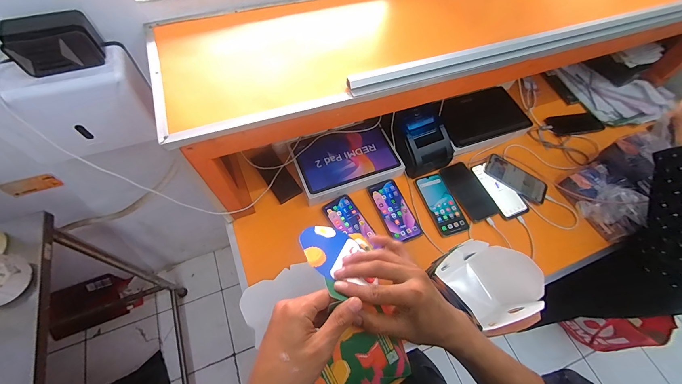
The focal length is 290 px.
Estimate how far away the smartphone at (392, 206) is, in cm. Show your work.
Opposite edges: (378, 183), (409, 240)
True span across the line of sight ≈ 16.3 cm
Apparent span = √((409 − 378)² + (240 − 183)²) = 65 px
Depth = focal length × true span ÷ apparent span = 290 × 16.3 ÷ 65 = 72.7 cm
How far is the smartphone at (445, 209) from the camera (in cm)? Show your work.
Opposite edges: (426, 176), (456, 234)
True span across the line of sight ≈ 16.5 cm
Apparent span = √((456 − 426)² + (234 − 176)²) = 65 px
Depth = focal length × true span ÷ apparent span = 290 × 16.5 ÷ 65 = 73.6 cm
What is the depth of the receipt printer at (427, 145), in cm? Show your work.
Opposite edges: (409, 108), (433, 171)
True span across the line of sight ≈ 17.7 cm
Apparent span = √((433 − 409)² + (171 − 108)²) = 67 px
Depth = focal length × true span ÷ apparent span = 290 × 17.7 ÷ 67 = 76.6 cm
